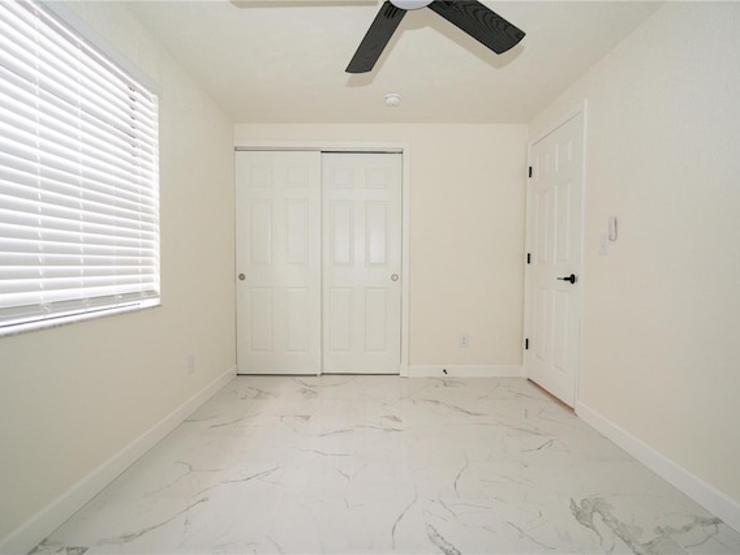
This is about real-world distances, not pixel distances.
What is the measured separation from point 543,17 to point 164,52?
2143 millimetres

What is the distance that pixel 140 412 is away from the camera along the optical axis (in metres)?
1.77

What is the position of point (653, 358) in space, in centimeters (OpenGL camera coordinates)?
(144, -42, -170)

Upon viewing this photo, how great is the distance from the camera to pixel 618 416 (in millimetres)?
1929

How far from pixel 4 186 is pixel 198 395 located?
5.58 ft

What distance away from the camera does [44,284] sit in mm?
1297

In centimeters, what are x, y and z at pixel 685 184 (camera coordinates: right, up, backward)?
(145, 43, -153)

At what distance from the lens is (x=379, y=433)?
204cm

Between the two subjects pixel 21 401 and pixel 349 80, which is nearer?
pixel 21 401

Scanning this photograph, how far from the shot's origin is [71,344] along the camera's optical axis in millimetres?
1365

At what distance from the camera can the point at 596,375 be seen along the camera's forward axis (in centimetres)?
212

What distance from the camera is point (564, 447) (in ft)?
6.18

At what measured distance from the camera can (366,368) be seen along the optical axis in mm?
3183

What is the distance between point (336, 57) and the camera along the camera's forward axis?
208cm

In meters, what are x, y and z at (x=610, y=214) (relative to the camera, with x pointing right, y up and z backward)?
(1.44, 0.38, -1.99)

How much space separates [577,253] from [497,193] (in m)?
1.02

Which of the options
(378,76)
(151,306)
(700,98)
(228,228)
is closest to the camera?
(700,98)

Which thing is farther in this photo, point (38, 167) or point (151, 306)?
point (151, 306)

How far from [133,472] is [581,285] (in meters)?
2.80

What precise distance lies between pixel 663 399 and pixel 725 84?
4.65 feet

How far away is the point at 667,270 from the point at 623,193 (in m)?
0.52

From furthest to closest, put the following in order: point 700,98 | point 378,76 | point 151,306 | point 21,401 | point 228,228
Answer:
point 228,228 > point 378,76 > point 151,306 > point 700,98 > point 21,401

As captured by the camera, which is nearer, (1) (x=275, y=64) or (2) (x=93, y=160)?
(2) (x=93, y=160)
